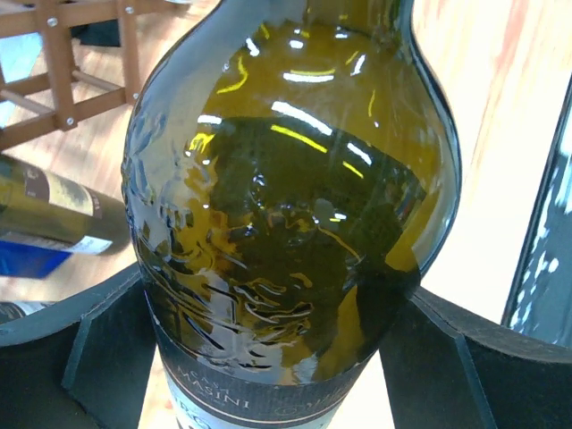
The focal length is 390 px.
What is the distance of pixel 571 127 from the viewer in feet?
1.321

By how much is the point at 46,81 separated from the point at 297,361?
57.4 cm

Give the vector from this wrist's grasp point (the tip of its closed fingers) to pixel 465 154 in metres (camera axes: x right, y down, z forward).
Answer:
(0.197, -0.084, 0.269)

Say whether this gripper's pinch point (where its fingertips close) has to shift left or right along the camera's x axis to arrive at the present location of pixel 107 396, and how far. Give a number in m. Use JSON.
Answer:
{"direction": "left", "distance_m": 0.038}

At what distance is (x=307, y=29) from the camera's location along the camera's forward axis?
0.214 ft

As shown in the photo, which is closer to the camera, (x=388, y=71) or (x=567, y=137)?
(x=388, y=71)

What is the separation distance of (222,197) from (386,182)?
0.096 ft

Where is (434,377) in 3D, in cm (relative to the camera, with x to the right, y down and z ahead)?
(3.4, 3.8, 9.0)

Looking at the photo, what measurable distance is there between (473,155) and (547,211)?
0.293 ft

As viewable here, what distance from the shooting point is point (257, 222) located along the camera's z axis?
6.5cm

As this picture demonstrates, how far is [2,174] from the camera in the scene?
12.05 inches

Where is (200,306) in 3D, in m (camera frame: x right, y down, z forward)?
(-0.017, 0.019, 0.077)

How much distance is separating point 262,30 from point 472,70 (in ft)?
1.466

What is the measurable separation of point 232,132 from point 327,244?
2.5cm

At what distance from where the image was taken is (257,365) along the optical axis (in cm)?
8.6

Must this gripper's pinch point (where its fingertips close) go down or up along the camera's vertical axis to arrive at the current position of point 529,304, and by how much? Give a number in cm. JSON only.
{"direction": "down", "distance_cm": 6.6}

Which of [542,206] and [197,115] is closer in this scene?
[197,115]

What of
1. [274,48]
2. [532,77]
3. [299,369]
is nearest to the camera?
[274,48]

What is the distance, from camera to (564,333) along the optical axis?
363mm

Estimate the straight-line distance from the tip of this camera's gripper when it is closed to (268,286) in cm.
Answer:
7.8

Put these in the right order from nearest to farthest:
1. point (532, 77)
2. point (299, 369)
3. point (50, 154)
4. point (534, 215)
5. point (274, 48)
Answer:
1. point (274, 48)
2. point (299, 369)
3. point (534, 215)
4. point (532, 77)
5. point (50, 154)

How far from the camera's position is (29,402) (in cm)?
6.4

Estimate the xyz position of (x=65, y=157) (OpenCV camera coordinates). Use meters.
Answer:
(-0.310, -0.080, 0.528)

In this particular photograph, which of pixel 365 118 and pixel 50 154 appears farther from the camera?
pixel 50 154

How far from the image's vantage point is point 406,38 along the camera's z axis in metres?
0.068

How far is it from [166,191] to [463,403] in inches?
2.77

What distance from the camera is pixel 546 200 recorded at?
39.2 cm
